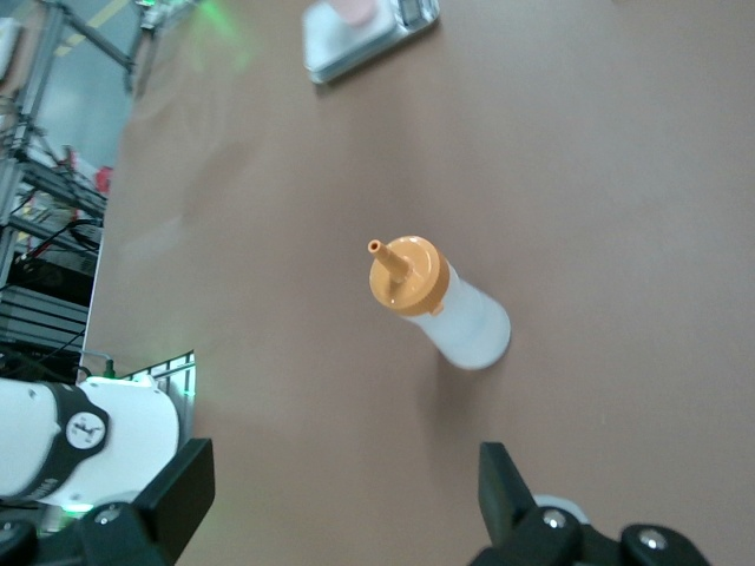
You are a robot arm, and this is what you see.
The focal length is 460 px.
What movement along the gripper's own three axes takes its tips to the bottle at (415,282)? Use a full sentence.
For the jaws to reach the bottle at (415,282), they need to travel 3.5 cm right, 4.6 cm up and 14.1 cm forward.
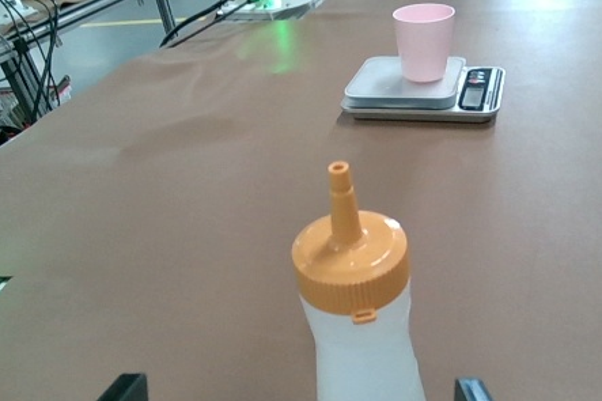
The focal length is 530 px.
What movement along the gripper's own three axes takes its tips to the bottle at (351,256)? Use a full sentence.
For the jaws to reach the bottle at (351,256), they need to travel 1.6 cm right, 2.6 cm up and 6.8 cm forward.
